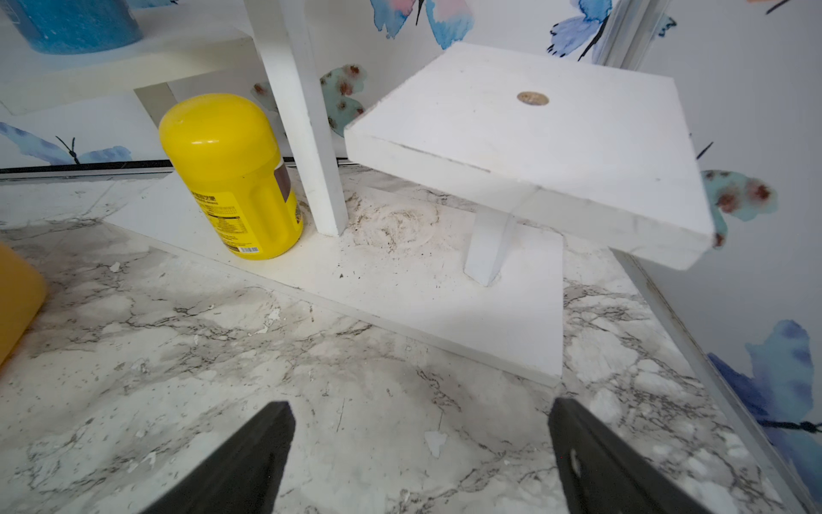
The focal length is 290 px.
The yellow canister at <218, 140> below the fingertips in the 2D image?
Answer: no
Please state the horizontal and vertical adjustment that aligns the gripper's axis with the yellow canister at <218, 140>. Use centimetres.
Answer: 13.3 left, 6.6 up
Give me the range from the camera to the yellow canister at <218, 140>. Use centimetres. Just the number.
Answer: 19.4
